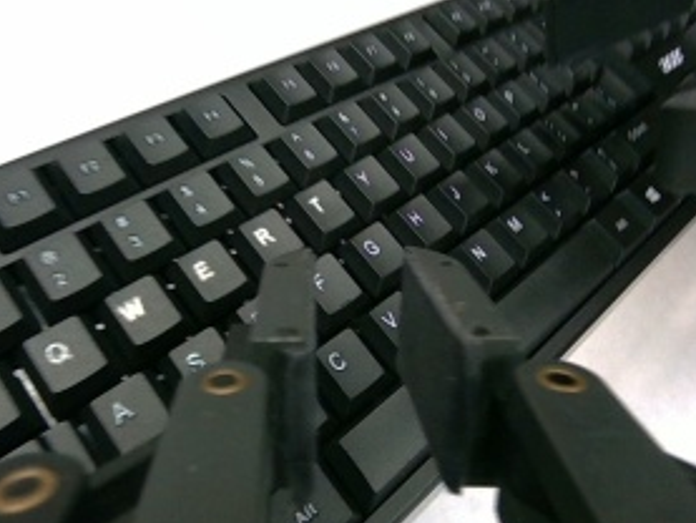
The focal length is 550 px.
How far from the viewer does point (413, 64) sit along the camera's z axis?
198 millimetres

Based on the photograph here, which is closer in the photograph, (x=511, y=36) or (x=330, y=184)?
(x=330, y=184)

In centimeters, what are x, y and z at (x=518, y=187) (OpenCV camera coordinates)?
(5.6, -2.5, 18.4)

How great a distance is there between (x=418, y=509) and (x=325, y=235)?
0.248 feet

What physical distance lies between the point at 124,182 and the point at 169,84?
0.214 ft

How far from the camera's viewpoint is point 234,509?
49mm

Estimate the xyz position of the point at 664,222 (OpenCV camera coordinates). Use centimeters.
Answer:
(11.3, -1.4, 20.2)

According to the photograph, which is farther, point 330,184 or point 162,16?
point 162,16

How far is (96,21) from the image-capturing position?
0.630 feet

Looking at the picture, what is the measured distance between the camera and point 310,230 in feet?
0.49

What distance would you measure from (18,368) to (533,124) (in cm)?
17.8

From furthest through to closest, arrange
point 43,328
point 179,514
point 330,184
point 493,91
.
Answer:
point 493,91 > point 330,184 > point 43,328 > point 179,514

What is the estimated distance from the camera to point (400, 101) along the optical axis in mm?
184

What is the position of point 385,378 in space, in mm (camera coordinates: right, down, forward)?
(9, 30, 139)

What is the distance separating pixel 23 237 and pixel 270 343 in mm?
86

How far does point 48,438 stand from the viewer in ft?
0.35

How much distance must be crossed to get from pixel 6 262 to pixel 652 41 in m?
0.28

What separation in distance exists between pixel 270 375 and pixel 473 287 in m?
0.04

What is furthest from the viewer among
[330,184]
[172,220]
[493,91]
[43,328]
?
[493,91]

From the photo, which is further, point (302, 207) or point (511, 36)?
point (511, 36)

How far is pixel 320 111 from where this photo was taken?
17.3 cm

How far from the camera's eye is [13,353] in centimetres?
11.6

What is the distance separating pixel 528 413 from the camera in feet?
0.22
